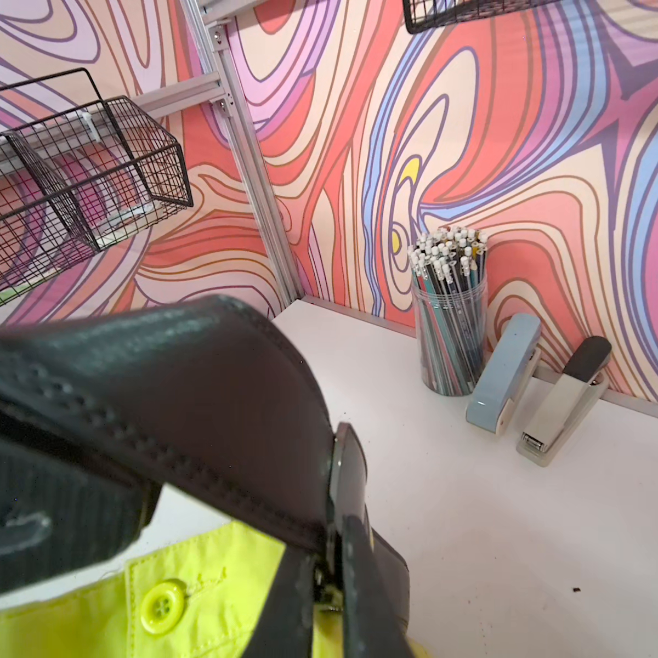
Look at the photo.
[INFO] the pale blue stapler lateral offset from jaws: 8 in right
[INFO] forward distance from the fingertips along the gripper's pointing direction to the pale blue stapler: 12 in
